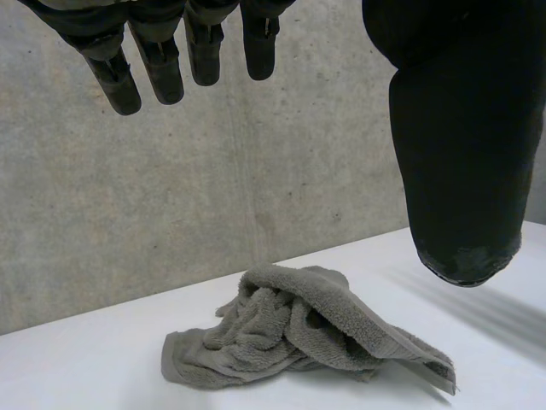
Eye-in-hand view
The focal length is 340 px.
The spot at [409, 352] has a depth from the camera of 340 millimeters.
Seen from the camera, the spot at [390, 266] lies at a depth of 670 millimeters.
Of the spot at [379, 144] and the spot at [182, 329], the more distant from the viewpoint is the spot at [379, 144].
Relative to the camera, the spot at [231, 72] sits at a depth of 676 millimeters.
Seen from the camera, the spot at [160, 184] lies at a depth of 670 millimeters.
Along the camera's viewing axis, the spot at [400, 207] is 875 millimeters out.
